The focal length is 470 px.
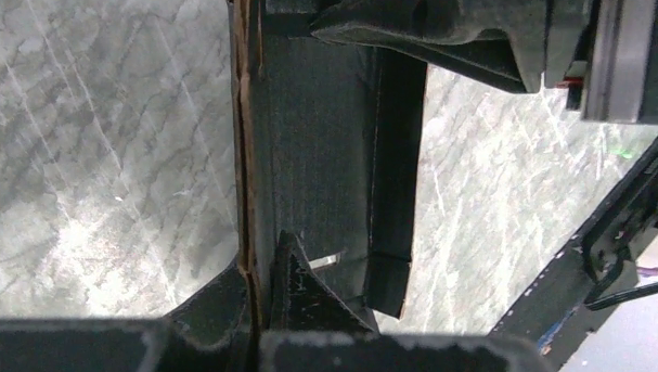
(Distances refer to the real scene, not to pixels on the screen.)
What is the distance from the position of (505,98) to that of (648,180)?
18.6cm

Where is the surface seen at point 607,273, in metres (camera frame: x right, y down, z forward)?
(0.224, 0.071, 0.390)

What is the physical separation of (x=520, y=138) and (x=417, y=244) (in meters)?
0.094

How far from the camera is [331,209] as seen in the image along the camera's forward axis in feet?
0.717

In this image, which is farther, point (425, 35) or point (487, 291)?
point (487, 291)

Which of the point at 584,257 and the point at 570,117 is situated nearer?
the point at 570,117

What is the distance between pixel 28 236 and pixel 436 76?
19.8 centimetres

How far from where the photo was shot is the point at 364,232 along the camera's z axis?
0.773ft

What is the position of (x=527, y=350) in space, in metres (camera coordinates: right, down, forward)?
(0.014, 0.012, 0.035)

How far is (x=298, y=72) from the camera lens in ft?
0.625

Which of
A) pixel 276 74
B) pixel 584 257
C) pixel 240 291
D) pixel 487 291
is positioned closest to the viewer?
pixel 240 291

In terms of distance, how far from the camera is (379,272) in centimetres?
24.1

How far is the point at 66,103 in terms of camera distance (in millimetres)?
157

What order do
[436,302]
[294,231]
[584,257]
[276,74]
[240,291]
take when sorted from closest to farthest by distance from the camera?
[240,291], [276,74], [294,231], [436,302], [584,257]

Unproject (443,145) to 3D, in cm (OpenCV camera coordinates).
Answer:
(6.2, -2.2, 26.2)

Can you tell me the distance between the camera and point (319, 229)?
0.217 m

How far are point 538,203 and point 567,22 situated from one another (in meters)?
0.284

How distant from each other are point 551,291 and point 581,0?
1.161 feet

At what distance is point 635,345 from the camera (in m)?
0.494

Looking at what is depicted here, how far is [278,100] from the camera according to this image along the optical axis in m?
0.187

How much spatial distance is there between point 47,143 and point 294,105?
0.094m

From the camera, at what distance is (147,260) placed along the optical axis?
0.191 metres

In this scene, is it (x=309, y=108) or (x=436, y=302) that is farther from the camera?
(x=436, y=302)
